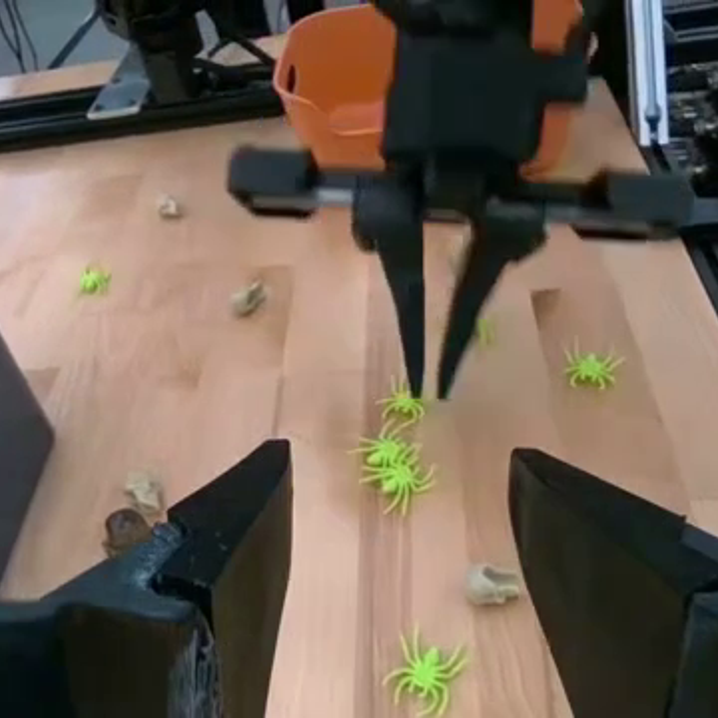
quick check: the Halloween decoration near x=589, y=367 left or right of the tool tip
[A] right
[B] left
A
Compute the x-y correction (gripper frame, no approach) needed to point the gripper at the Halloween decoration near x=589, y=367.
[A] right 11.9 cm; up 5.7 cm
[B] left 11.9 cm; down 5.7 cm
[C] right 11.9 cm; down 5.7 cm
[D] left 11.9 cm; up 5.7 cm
C
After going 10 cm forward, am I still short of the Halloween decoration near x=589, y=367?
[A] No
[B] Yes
B
